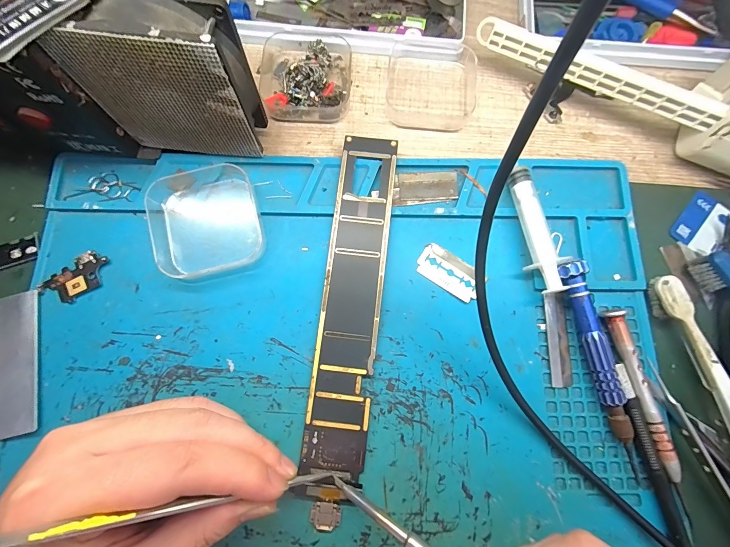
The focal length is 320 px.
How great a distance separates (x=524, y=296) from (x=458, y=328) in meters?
0.05

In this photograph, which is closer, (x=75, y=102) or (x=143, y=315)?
(x=75, y=102)

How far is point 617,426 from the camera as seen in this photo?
17.8cm

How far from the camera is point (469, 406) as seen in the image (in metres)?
0.19

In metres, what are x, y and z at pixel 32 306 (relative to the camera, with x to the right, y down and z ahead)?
(-0.198, 0.020, 0.191)

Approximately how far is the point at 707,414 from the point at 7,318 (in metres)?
0.41

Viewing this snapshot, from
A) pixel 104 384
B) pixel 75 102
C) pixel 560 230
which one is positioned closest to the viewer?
pixel 75 102

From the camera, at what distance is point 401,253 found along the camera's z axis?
0.20 meters

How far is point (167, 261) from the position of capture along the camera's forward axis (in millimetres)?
196

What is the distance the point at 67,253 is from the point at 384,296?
0.20 metres

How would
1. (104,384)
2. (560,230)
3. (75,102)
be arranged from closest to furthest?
(75,102)
(104,384)
(560,230)

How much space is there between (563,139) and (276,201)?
0.21 meters

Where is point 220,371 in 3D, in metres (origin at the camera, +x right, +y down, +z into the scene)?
(-0.085, 0.058, 0.188)

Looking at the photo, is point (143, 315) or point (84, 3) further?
point (143, 315)

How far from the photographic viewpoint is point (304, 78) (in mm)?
217

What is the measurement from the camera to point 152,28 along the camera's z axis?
13.4 cm

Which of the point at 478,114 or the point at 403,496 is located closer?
the point at 403,496

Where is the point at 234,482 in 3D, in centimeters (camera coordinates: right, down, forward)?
(-5.4, 8.6, 13.3)

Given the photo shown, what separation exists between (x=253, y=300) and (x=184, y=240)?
5.9 centimetres

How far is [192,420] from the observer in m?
0.14

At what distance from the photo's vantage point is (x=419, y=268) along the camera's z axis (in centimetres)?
20.3

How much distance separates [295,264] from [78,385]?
142mm

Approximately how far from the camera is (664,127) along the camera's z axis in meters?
0.23
